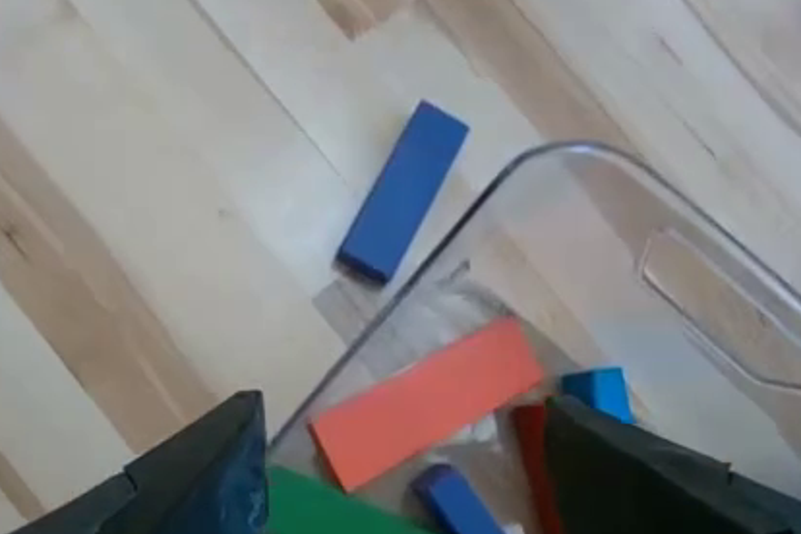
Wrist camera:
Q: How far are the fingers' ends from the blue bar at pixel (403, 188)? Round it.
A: approx 16 cm
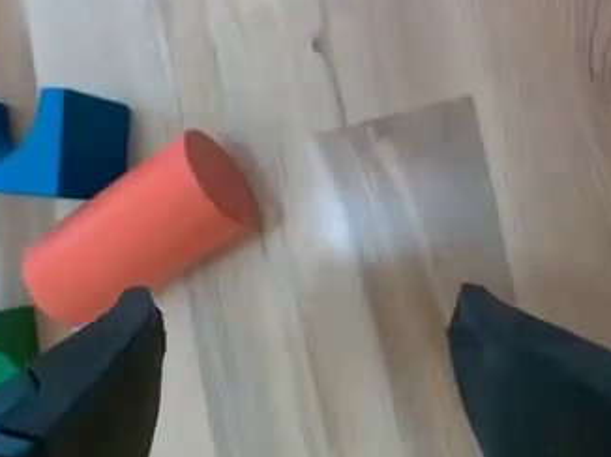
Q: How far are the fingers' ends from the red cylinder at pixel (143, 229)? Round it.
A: approx 6 cm
